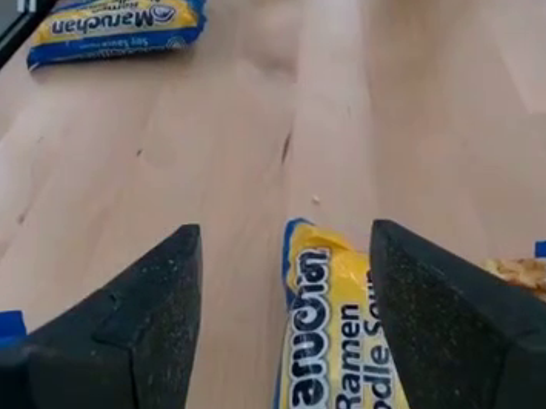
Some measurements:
**Question:** How far do I shift left or right to line up with the blue-yellow packet at (125, 20)? [m]
**Answer:** left 0.091

**Question:** Would the blue-yellow packet at (125, 20) remain out ahead of the end effector after it moves 0.7 meters forward?
**Answer:** Nope

